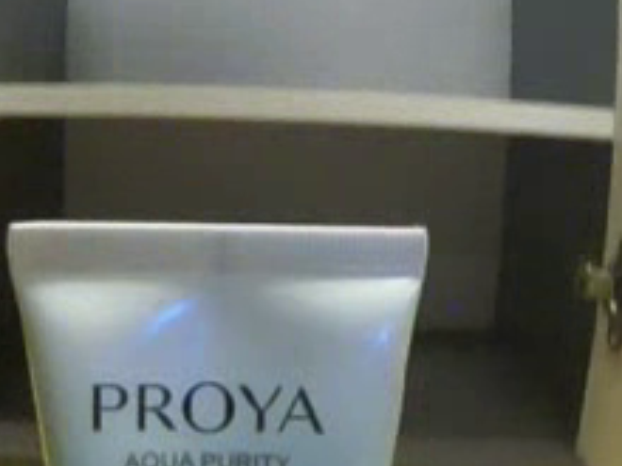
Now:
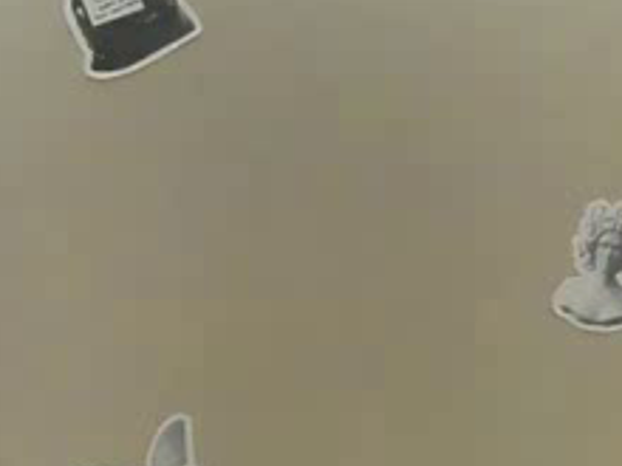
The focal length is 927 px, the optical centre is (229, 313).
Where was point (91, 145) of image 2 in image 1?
moved
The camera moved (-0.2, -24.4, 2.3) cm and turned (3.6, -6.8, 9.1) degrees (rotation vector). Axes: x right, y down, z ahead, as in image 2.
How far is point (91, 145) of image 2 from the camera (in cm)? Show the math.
Match in image 1: it moved, so can't triangulate
Depth ≈ 29.7 cm
